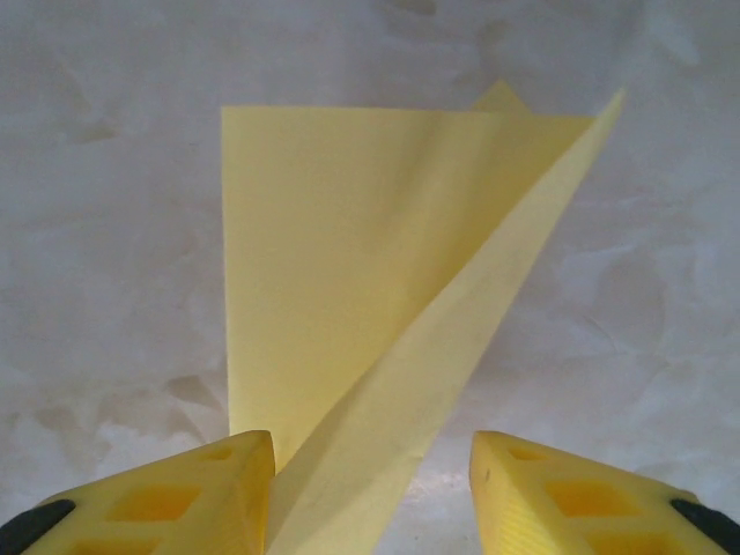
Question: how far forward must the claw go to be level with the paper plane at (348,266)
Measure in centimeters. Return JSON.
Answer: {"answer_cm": 4.1}

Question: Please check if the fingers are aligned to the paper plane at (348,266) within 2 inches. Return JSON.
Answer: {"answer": true}

